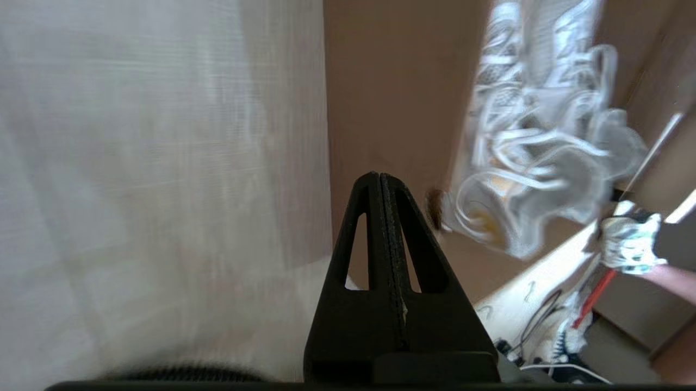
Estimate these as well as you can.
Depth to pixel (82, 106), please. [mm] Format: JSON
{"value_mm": 171}
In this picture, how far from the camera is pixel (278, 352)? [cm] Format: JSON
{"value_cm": 38.7}
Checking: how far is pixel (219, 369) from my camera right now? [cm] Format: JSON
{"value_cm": 33.9}
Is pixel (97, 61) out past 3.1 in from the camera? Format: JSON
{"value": true}
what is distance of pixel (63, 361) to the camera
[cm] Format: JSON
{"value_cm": 24.0}
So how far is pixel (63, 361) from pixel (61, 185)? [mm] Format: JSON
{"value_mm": 135}
